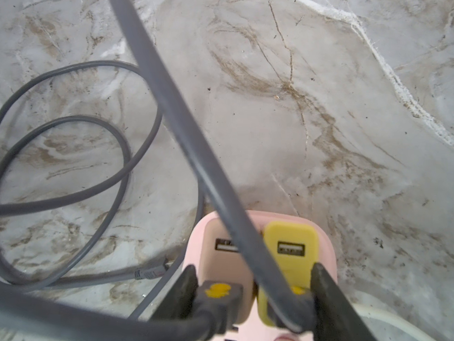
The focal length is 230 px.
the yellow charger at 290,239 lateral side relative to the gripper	right
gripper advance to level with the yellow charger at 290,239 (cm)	1.3
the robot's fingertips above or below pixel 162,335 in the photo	above
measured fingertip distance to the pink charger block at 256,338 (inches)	2.4
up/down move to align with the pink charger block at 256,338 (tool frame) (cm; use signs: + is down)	6.1
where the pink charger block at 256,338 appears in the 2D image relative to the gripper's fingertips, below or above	below
